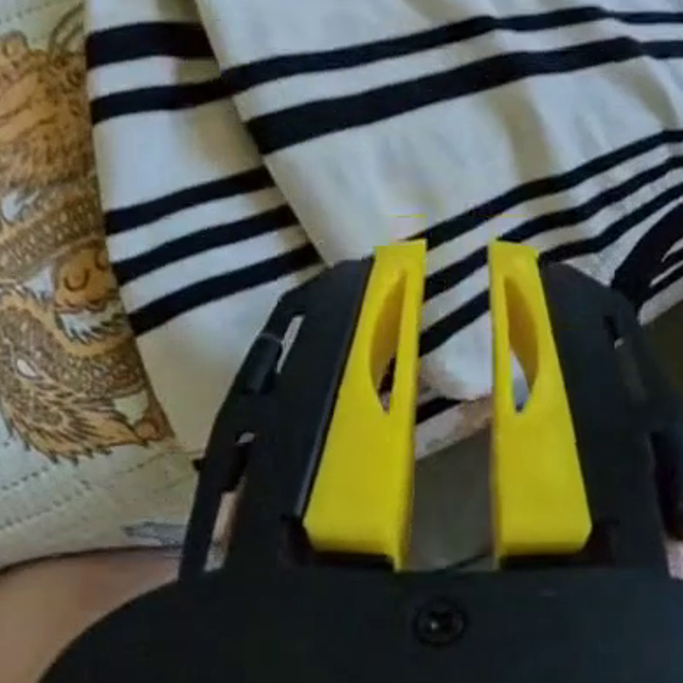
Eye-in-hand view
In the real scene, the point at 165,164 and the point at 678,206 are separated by twenty-nine centimetres, point to point.
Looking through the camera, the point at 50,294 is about nineteen centimetres away.
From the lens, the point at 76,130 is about nineteen centimetres away.
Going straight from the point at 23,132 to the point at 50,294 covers seven centimetres.
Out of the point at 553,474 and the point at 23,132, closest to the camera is the point at 553,474.
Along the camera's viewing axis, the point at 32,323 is nineteen centimetres out.
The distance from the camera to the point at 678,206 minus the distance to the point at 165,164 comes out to seven centimetres.
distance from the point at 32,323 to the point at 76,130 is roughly eight centimetres
